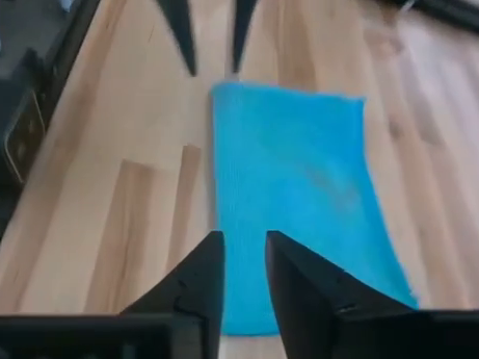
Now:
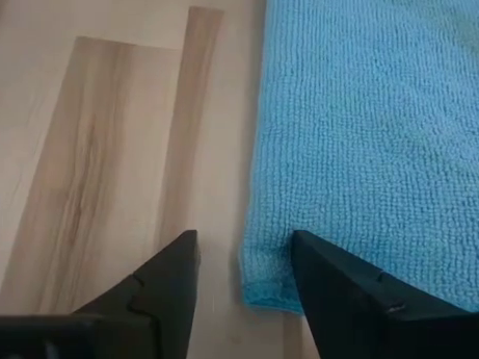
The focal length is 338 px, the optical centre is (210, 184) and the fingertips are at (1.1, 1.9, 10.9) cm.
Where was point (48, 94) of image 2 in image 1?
[108, 193]
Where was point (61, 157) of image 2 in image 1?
[116, 230]
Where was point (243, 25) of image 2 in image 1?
[205, 159]
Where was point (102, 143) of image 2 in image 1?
[137, 223]
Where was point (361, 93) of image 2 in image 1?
[265, 206]
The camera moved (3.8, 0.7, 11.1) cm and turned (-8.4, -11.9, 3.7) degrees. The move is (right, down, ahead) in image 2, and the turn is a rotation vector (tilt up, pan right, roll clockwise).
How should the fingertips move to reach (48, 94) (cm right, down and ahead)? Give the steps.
Match in image 1: (108, 193)
Lens distortion: small
Corrected for the turn = (108, 193) rotated by (8.4, 11.9, -3.7) degrees = (180, 148)
Disparity in x = 180 - 48 = 132 px
Pixels from centre = 180 - 210 = -30 px
Depth = (focal length * move right - pixels from centre * move ahead) / disparity = (338 * 3.8 - (-30) * 11.1) / 132 = (1284.4 - (-333)) / 132 = 1617.4 / 132 = 12.3 cm
Right of the camera = (x - centre x) * depth / focal length = (48 - 210) * 12.3 / 338 = -5.9 cm
Down from the camera = (y - centre y) * depth / focal length = (94 - 184) * 12.3 / 338 = -3.3 cm
From the fingertips = (right, down, depth) - fingertips = (-5.9, -3.3, 12.3) - (1.1, 1.9, 10.9) = (-7.0, -5.2, 1.4) cm
Would the fingertips close on that exact spot? no
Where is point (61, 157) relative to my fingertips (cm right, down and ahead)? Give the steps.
Match in image 1: (116, 230)
Lens distortion: small
Corrected for the turn = (116, 230) rotated by (8.4, 11.9, -3.7) degrees = (191, 183)
Disparity in x = 191 - 61 = 130 px
Pixels from centre = 191 - 210 = -19 px
Depth = (focal length * move right - pixels from centre * move ahead) / disparity = (338 * 3.8 - (-19) * 11.1) / 130 = (1284.4 - (-210.9)) / 130 = 1495.3 / 130 = 11.5 cm
Right of the camera = (x - centre x) * depth / focal length = (61 - 210) * 11.5 / 338 = -5.1 cm
Down from the camera = (y - centre y) * depth / focal length = (157 - 184) * 11.5 / 338 = -0.9 cm
From the fingertips = (right, down, depth) - fingertips = (-5.1, -0.9, 11.5) - (1.1, 1.9, 10.9) = (-6.2, -2.8, 0.6) cm
Would the fingertips close on that exact spot? no
